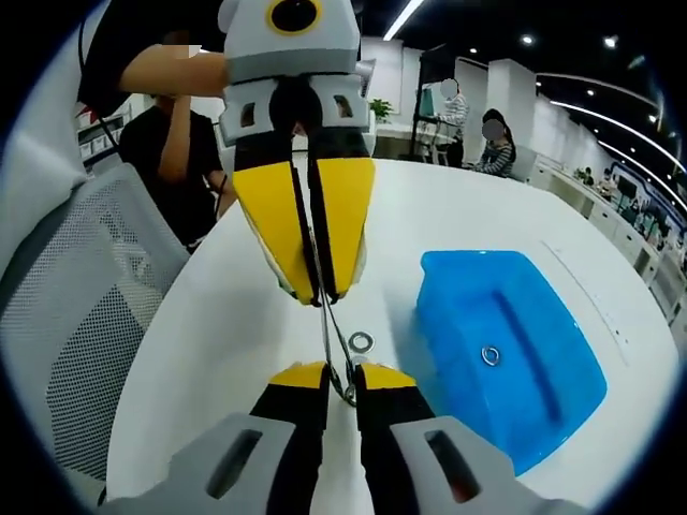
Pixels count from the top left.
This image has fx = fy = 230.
[request] Between the surface at <481, 352> and the surface at <246, 202>, what's closest to the camera?
[reply] The surface at <246, 202>
[request] Seen from the camera, which is farther off, the surface at <458, 129> or the surface at <362, 178>?
[reply] The surface at <458, 129>
[request] camera to the surface at <362, 141> distance pls
[millimetres]
[reply] 83 millimetres
[request] Taking depth into account, what's the distance between the surface at <481, 352> and the surface at <458, 129> in millimetres?
[reply] 2557 millimetres
[request] Tell me the distance from the viewpoint to the surface at <442, 121>. [millimetres]
[reply] 1441 millimetres
